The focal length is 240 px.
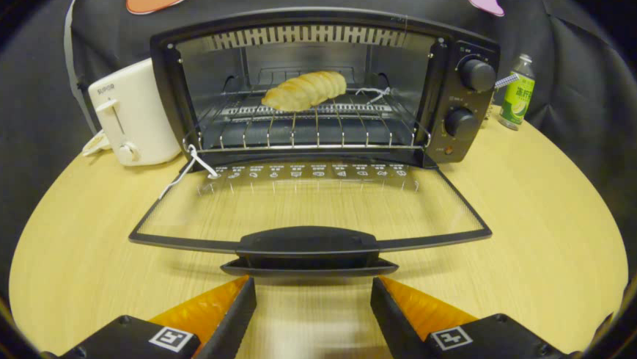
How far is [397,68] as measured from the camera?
0.853 ft

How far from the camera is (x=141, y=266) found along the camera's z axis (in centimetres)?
16.6

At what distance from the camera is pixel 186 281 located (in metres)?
0.16

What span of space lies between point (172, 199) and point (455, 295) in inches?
11.87

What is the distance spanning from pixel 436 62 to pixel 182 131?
0.26 meters

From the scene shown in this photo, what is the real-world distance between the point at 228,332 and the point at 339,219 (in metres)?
0.15

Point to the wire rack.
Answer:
(308, 125)

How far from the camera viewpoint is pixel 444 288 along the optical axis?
0.496ft

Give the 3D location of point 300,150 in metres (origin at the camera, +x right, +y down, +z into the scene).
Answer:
(-0.019, -0.037, 0.258)

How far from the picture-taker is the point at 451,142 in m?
0.23

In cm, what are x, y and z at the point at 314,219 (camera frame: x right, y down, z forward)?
(-0.4, 4.2, 21.5)

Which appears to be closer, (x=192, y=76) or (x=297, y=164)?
(x=192, y=76)

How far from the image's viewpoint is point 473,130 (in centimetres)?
20.6

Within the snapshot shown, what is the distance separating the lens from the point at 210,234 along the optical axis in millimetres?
201

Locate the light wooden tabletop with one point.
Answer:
(535, 228)

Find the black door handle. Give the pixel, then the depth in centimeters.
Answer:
[308,244], 14.1 centimeters

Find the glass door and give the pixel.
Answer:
(308, 202)

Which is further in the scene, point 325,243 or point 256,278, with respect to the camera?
point 256,278

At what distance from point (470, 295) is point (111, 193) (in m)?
0.44

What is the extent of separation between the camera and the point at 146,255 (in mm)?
176

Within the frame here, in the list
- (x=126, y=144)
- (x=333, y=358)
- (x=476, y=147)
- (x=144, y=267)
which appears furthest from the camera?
(x=476, y=147)

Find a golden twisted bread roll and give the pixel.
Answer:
(305,90)
